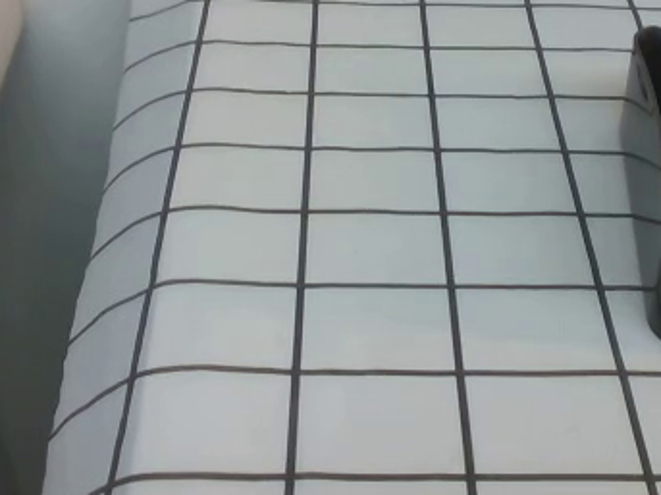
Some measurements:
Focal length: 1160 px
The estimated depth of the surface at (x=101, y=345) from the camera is 382 millimetres.
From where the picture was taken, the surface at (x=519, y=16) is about 547 millimetres away.
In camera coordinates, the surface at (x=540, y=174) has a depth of 447 millimetres.
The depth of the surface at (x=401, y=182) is 441 millimetres.
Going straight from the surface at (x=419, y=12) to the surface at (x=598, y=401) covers 257 millimetres.
